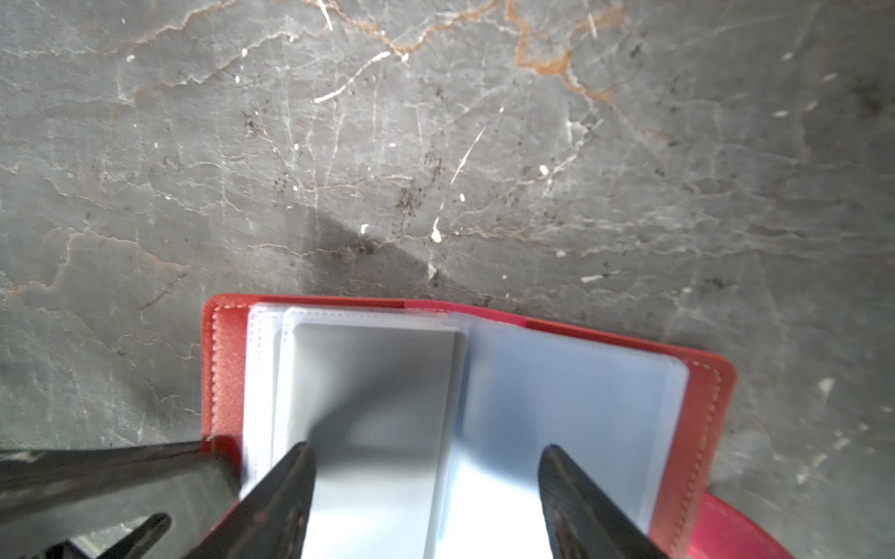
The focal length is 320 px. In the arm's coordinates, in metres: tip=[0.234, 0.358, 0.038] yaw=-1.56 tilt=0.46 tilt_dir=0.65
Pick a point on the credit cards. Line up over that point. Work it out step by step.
Credit cards: at (378, 387)
Where the gripper would land: (427, 456)
Gap right in the image ≈ -0.014 m
Gap up in the image ≈ 0.022 m
Image right, in the arm's axes = (cos(yaw), sin(yaw)) = (cos(-1.56), sin(-1.56)) = (0.011, -1.000)
Image up, in the arm's axes = (-sin(yaw), cos(yaw)) = (1.000, 0.011)
Move = gap right · image right + gap up · image up = -0.014 · (0.011, -1.000) + 0.022 · (1.000, 0.011) = (0.022, 0.014) m
New position = tip + move = (0.234, 0.358) + (0.022, 0.014) = (0.256, 0.372) m
Length of the move = √(0.022² + 0.014²) = 0.026 m
Lined up to begin with (within 0.02 m)? 0.026 ≥ 0.02, so no
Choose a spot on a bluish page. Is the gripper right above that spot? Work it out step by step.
Bluish page: at (571, 411)
Where the gripper would land: (427, 456)
Gap right in the image ≈ 0.042 m
Gap up in the image ≈ 0.012 m
Image right, in the arm's axes = (cos(yaw), sin(yaw)) = (cos(-1.56), sin(-1.56)) = (0.011, -1.000)
Image up, in the arm's axes = (-sin(yaw), cos(yaw)) = (1.000, 0.011)
Move = gap right · image right + gap up · image up = 0.042 · (0.011, -1.000) + 0.012 · (1.000, 0.011) = (0.012, -0.042) m
New position = tip + move = (0.234, 0.358) + (0.012, -0.042) = (0.246, 0.316) m
Length of the move = √(0.012² + (-0.042)²) = 0.044 m
Lined up (within 0.02 m)? 0.044 ≥ 0.02, so no
